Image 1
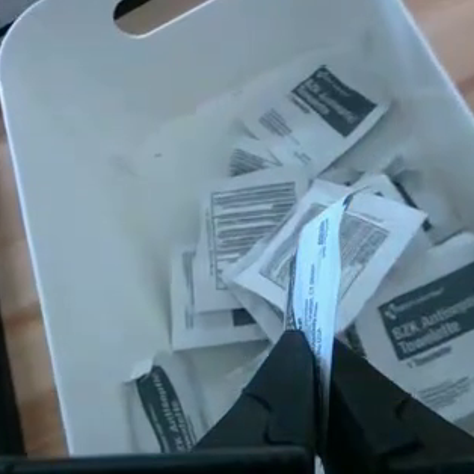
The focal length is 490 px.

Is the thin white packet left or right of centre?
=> Right
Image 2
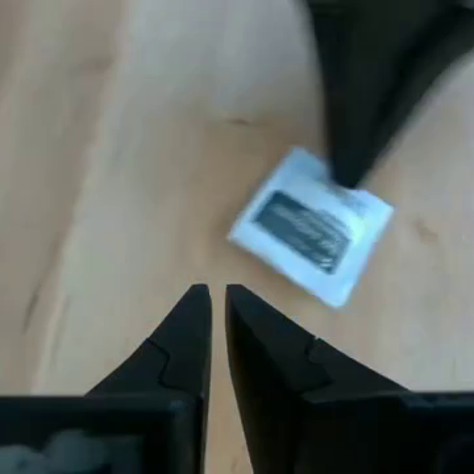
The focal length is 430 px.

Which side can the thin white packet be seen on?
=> Right
